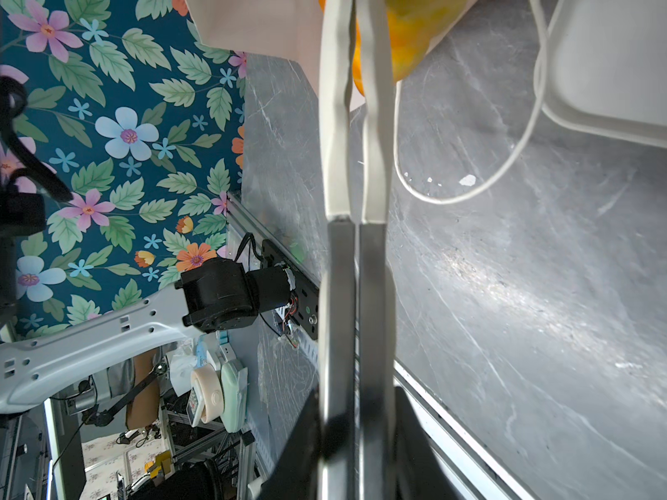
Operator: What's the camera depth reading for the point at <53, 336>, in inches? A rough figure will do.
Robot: About 13 inches
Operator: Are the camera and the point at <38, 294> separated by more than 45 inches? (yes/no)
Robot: No
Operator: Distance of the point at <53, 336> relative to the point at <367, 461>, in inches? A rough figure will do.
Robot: About 16 inches
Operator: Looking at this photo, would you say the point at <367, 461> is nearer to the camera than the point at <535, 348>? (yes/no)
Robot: Yes
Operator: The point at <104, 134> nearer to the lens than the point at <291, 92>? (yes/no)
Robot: No
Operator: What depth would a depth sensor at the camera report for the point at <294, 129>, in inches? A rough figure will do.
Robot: About 16 inches
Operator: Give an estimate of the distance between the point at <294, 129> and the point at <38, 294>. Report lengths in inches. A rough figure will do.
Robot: About 23 inches
